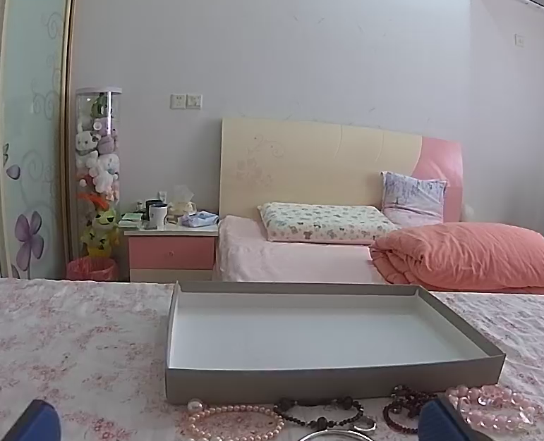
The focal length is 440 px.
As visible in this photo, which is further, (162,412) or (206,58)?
(206,58)

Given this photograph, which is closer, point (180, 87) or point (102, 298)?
point (102, 298)

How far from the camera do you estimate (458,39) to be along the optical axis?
2.517m

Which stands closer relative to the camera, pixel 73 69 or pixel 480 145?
pixel 73 69

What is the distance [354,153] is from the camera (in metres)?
2.481

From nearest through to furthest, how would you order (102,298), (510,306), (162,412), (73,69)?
(162,412) → (102,298) → (510,306) → (73,69)

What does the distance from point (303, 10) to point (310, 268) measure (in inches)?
61.80

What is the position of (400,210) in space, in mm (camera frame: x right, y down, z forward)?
(735, -72, 2421)

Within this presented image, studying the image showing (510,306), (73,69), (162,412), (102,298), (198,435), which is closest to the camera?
(198,435)

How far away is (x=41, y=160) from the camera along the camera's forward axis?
75.87 inches

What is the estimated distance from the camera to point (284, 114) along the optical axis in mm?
2456

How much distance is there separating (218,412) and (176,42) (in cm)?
233.6

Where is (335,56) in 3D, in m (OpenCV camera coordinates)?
(0.381, -0.983, 2.429)

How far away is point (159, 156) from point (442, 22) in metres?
1.986

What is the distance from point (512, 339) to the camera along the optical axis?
0.489m

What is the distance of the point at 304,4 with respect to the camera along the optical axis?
234.3 centimetres

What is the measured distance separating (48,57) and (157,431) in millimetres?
2177

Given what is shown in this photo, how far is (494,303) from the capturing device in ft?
2.053

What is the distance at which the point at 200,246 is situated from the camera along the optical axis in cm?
214.8

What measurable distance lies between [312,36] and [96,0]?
126.6 cm

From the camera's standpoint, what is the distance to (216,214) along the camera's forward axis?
246.0 cm

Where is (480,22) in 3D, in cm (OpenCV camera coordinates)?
(142.6, -140.0, 251.6)

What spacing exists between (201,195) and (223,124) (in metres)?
0.429
